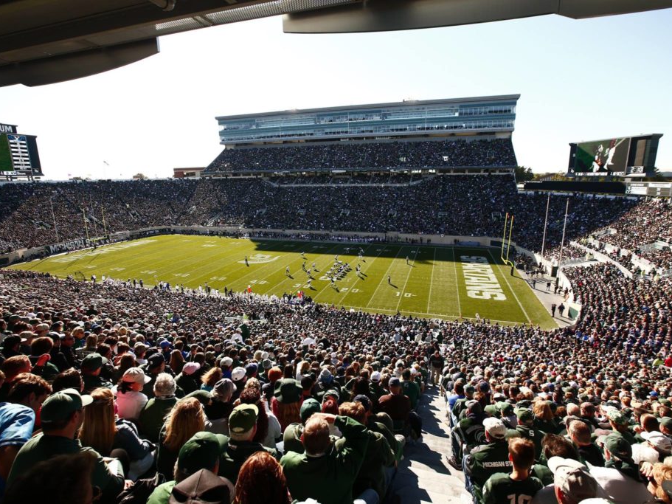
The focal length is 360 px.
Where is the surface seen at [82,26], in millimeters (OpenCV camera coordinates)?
(-2418, -2145, 3461)

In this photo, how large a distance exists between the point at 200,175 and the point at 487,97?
194 feet

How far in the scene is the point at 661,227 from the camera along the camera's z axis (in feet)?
99.0

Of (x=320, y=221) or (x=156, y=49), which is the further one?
(x=320, y=221)

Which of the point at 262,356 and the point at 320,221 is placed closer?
the point at 262,356

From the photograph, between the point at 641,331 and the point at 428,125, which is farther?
the point at 428,125

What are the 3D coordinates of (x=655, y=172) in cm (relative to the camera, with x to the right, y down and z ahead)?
(4004, -999, 4499)

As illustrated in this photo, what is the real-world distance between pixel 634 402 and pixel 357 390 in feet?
18.3

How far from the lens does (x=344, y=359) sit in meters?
10.5

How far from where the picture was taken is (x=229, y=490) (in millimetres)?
2057

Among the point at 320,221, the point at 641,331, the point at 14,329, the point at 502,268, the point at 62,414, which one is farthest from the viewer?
the point at 320,221

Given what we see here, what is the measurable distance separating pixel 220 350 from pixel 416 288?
916 inches

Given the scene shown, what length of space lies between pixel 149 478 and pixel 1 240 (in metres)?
55.3

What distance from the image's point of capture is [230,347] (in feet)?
31.0

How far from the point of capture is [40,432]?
9.66ft

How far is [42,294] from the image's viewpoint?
20.4m

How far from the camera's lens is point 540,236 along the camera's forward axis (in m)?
40.2

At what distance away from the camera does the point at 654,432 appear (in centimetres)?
470

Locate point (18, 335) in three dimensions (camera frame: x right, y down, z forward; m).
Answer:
(-5.73, 1.50, 6.55)

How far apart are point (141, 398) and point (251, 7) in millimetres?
4390

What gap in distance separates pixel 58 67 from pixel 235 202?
62511 mm

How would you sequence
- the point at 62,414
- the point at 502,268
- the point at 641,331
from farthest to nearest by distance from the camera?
1. the point at 502,268
2. the point at 641,331
3. the point at 62,414

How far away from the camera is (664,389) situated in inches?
370
